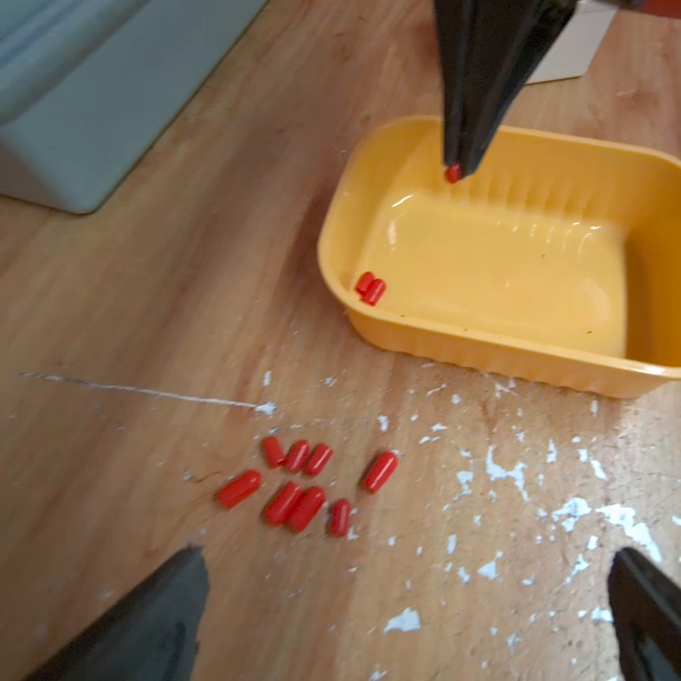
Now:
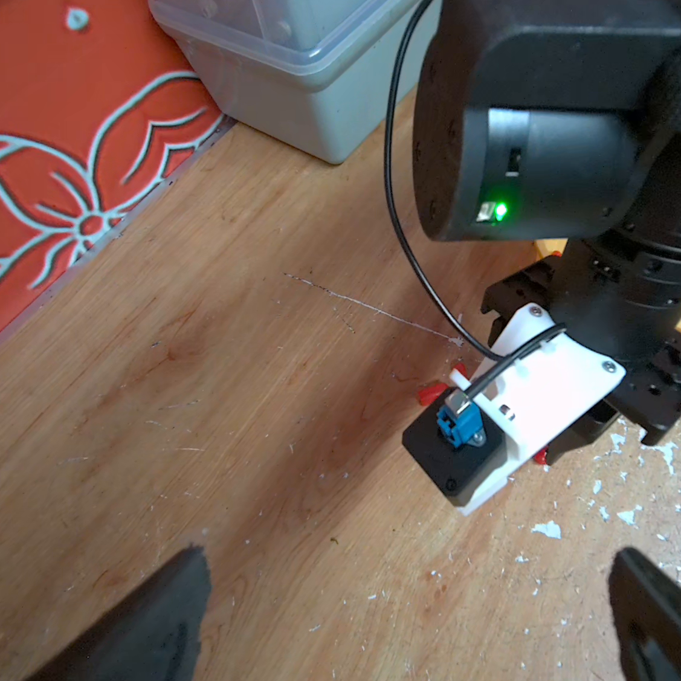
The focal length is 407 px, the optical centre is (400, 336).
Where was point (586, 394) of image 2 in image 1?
moved
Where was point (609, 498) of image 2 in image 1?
[466, 553]
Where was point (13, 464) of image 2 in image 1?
out of view
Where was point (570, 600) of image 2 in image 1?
out of view
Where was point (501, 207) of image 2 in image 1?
moved
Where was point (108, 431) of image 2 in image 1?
out of view
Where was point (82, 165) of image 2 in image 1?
out of view
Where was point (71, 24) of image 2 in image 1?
out of view
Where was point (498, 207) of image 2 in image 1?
moved
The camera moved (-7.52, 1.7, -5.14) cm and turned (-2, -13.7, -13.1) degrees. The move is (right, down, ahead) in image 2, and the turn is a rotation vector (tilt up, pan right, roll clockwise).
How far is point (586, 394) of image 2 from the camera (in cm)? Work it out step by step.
Match in image 1: it moved, so can't triangulate
Estimated depth ≈ 16.7 cm
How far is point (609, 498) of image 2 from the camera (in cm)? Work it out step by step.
Match in image 1: (466, 553)
Lens distortion: small, but non-square pixels can throw off triangulation
Estimated depth ≈ 27.1 cm
